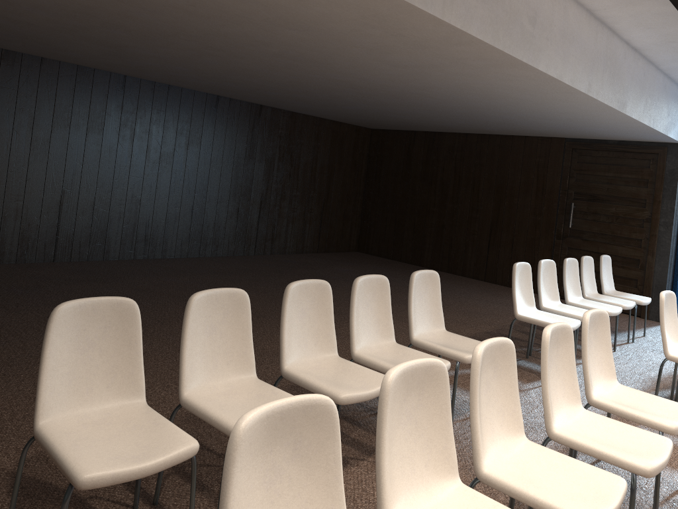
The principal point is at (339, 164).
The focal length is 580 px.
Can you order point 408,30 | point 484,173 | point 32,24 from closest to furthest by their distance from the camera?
point 408,30
point 32,24
point 484,173

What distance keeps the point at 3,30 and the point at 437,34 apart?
13.7ft

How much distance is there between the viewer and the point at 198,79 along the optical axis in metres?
7.27

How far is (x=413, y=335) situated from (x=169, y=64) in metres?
4.04

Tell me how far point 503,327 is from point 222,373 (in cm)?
460

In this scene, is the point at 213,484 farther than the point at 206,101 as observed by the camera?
No

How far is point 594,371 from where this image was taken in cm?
331

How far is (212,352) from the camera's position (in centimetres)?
271

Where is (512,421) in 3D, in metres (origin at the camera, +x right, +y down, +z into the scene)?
(0.74, 1.09, 2.46)

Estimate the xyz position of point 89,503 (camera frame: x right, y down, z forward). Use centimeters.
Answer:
(-105, 143, 245)

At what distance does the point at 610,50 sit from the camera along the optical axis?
5504 mm

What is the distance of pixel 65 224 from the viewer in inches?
285

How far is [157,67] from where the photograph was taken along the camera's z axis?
6.66 meters

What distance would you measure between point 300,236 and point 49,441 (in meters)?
8.33

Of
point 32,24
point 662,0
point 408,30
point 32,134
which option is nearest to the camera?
point 408,30

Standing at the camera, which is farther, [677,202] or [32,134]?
[677,202]

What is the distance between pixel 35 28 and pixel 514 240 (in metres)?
7.37

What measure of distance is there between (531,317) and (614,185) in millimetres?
4315

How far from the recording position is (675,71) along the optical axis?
22.3ft

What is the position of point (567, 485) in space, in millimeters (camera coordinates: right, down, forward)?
(853, 1195, 2164)

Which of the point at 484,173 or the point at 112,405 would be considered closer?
the point at 112,405

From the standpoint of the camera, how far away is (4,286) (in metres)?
5.76

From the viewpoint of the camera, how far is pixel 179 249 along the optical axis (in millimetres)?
8497
